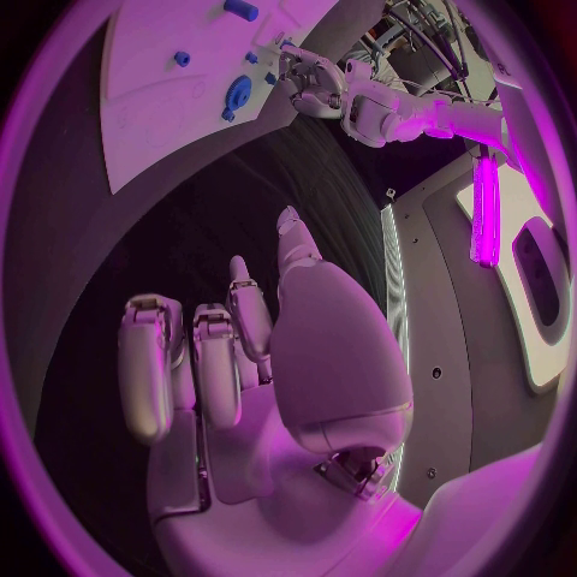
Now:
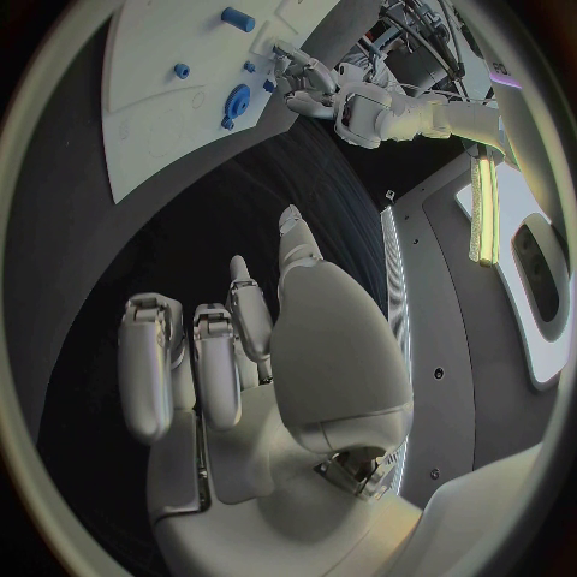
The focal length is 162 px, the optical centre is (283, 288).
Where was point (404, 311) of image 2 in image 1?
[403, 312]
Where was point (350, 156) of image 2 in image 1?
[350, 152]
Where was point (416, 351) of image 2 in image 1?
[414, 351]
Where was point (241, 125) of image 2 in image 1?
[241, 117]
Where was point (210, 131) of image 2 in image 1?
[211, 122]
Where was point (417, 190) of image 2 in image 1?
[418, 190]
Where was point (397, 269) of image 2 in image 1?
[396, 269]
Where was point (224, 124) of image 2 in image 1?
[224, 115]
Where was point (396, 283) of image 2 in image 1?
[395, 282]
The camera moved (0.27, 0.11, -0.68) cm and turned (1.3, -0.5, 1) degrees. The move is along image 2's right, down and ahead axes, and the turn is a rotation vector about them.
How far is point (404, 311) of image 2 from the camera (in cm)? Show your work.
In image 1: (403, 312)
Lens distortion: too large to triangulate
Estimated depth ≈ 136.4 cm
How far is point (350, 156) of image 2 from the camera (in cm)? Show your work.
In image 1: (350, 152)
Lens distortion: too large to triangulate
Estimated depth ≈ 232.7 cm
